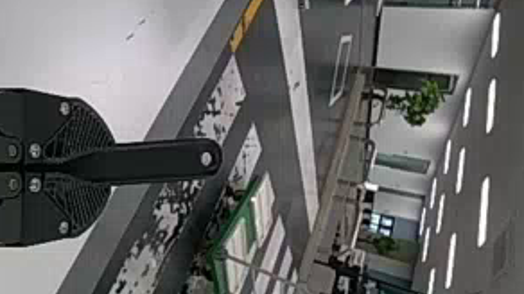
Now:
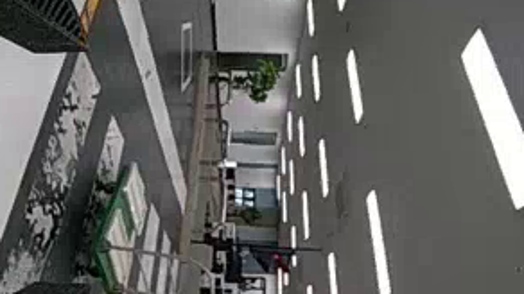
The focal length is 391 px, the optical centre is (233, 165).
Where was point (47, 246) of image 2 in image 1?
[169, 242]
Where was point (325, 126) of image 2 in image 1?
[494, 163]
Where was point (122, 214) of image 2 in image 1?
[246, 224]
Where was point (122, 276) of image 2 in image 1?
[235, 287]
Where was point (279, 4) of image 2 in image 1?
[457, 19]
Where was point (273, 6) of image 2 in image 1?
[450, 21]
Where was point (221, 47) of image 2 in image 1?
[381, 63]
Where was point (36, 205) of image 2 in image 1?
[165, 202]
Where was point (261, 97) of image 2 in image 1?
[417, 120]
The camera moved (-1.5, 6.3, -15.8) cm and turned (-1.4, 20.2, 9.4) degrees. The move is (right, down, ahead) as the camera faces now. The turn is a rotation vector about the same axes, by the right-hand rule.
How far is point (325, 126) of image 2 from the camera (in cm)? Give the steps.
Same point in image 1: (494, 163)
Lens distortion: small
With the camera's turn undone = (494, 163) rotated by (1.4, -20.2, -9.4) degrees = (324, 128)
Parallax in y = 128 - 126 = 2 px, too small to triangulate
Depth ~ 789.3 cm
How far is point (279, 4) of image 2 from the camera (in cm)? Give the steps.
Same point in image 1: (457, 19)
Lens distortion: small
With the camera's turn undone = (457, 19) rotated by (1.4, -20.2, -9.4) degrees = (277, 4)
Parallax in x = 277 - 279 = -2 px, too small to triangulate
Depth ~ 1027.0 cm
